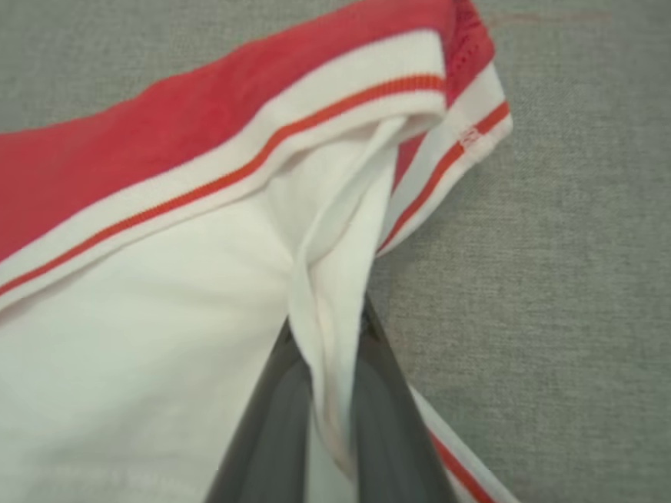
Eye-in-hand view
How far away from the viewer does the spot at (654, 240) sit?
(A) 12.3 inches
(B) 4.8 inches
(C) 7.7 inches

B

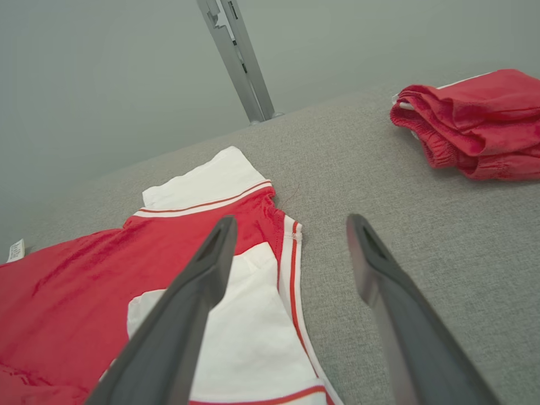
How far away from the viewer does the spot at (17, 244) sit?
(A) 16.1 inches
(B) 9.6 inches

A

